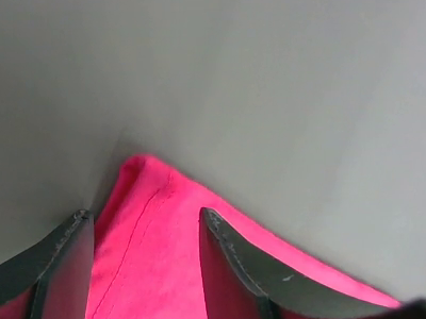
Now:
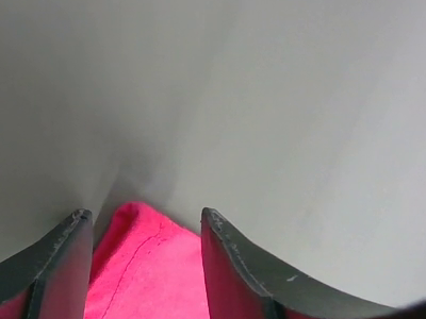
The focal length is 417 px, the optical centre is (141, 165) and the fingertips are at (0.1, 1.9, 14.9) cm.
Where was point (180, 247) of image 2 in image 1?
[192, 203]
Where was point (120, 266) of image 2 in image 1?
[131, 220]
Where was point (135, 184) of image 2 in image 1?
[140, 137]
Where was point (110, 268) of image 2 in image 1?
[120, 222]
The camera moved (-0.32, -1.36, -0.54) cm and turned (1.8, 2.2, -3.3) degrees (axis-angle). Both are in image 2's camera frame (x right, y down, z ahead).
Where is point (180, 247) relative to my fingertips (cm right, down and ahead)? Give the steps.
In image 1: (192, 203)
Lens distortion: small
With the camera's turn undone = (192, 203) rotated by (-1.8, -2.2, 3.3) degrees = (173, 218)
Disparity in y = 218 - 247 = -29 px
Pixels from centre = 218 - 165 = 53 px
Depth = (focal length · move down - pixels from centre · move ahead) / disparity = (417 · (-1.36) - 53 · (-0.54)) / (-29) = (-567.12 - (-28.62)) / (-29) = -538.5 / (-29) = 18.6 cm
Right of the camera = (x - centre x) · depth / focal length = (180 - 141) · 18.6 / 417 = 1.7 cm
Down from the camera = (y - centre y) · depth / focal length = (247 - 165) · 18.6 / 417 = 3.7 cm
Offset = (right, down, depth) - fingertips = (1.7, 3.7, 18.6) - (0.1, 1.9, 14.9) = (1.6, 1.8, 3.7) cm
Would the fingertips close on that exact spot? no
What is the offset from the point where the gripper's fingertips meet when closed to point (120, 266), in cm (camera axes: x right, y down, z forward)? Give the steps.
In image 1: (131, 220)
Lens distortion: small
With the camera's turn undone = (131, 220) rotated by (-1.8, -2.2, 3.3) degrees = (111, 232)
Disparity in y = 232 - 266 = -34 px
Pixels from centre = 232 - 165 = 67 px
Depth = (focal length · move down - pixels from centre · move ahead) / disparity = (417 · (-1.36) - 67 · (-0.54)) / (-34) = (-567.12 - (-36.18)) / (-34) = -530.94 / (-34) = 15.6 cm
Right of the camera = (x - centre x) · depth / focal length = (120 - 141) · 15.6 / 417 = -0.8 cm
Down from the camera = (y - centre y) · depth / focal length = (266 - 165) · 15.6 / 417 = 3.8 cm
Offset = (right, down, depth) - fingertips = (-0.8, 3.8, 15.6) - (0.1, 1.9, 14.9) = (-0.9, 1.9, 0.7) cm
Would the fingertips close on that exact spot? maybe
